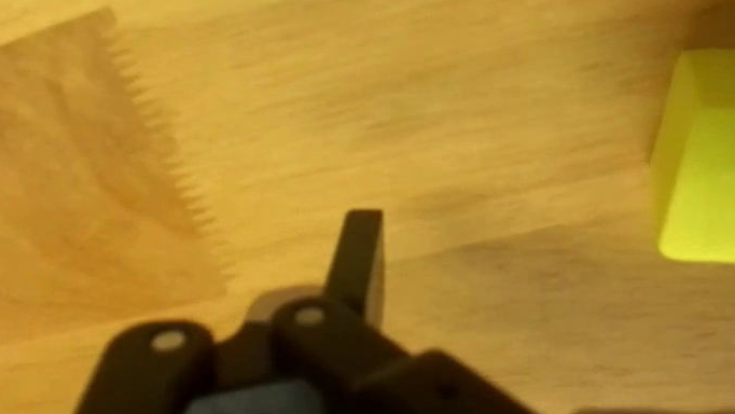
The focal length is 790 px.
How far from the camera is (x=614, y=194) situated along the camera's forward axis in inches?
6.60

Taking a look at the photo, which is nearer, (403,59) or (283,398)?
(283,398)

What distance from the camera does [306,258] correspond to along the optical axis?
19.8cm

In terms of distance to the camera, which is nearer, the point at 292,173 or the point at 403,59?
the point at 403,59

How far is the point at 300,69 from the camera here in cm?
17.5

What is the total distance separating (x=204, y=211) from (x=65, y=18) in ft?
0.18

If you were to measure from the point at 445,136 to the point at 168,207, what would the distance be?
0.07 meters

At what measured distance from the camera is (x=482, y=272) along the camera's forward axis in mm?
186

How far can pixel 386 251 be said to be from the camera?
0.19 m

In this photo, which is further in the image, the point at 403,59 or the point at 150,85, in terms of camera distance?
the point at 150,85

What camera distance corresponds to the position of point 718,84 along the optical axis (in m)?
0.13

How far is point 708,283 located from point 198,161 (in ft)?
0.40

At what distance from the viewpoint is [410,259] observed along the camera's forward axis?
0.622ft

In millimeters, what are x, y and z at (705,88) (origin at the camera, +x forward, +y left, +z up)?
(131, -58, 20)

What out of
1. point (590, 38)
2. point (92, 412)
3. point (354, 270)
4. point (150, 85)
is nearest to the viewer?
point (92, 412)

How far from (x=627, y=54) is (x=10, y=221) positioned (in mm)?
163

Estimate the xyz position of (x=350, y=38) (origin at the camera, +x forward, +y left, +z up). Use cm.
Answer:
(16.8, 0.3, 3.6)

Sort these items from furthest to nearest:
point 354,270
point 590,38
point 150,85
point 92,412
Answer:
1. point 150,85
2. point 590,38
3. point 354,270
4. point 92,412

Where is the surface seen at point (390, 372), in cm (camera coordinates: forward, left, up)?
(9.7, -0.3, -2.0)

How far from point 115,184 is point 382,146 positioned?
70mm

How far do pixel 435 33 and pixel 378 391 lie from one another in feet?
0.30

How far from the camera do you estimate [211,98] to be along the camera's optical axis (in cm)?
18.4

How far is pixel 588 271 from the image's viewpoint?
0.18m
